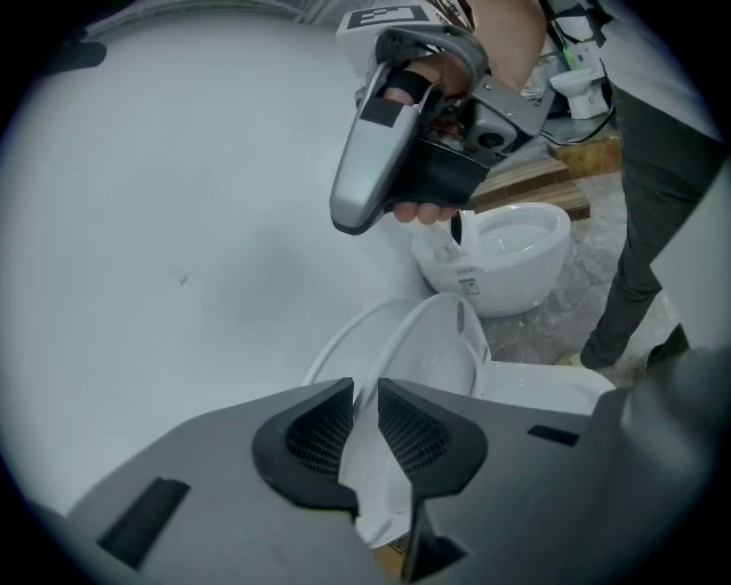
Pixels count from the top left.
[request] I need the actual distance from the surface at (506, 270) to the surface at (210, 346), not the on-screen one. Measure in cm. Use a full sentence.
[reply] The direct distance between the surface at (506, 270) and the surface at (210, 346) works out to 88.3 centimeters.
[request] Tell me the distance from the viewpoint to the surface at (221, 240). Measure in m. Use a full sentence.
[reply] The z-distance from the camera to the surface at (221, 240) is 0.315 meters.
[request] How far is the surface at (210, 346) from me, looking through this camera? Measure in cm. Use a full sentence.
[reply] Measured from the camera, the surface at (210, 346) is 28.5 centimeters away.
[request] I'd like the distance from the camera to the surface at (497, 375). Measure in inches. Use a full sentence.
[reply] From where the picture was taken, the surface at (497, 375) is about 13.5 inches away.
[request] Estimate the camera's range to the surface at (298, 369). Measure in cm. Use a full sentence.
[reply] From the viewpoint of this photo, the surface at (298, 369) is 40.9 centimeters away.
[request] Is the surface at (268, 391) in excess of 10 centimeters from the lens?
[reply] yes
